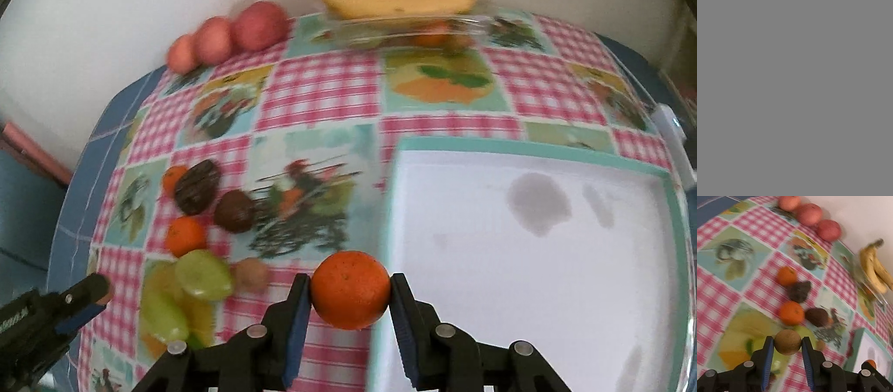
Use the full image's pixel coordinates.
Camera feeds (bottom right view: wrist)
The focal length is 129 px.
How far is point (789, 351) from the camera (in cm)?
11.2
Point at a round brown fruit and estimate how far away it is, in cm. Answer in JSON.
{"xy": [787, 341], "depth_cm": 11.1}
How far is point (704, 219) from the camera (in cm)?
19.2
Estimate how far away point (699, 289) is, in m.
0.164
